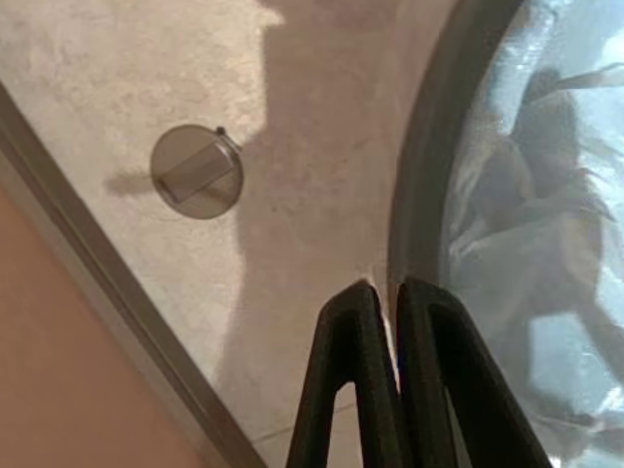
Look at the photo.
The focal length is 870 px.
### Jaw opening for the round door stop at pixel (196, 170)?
Approx. 6.2 cm

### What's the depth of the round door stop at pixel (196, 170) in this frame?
Approx. 53.8 cm

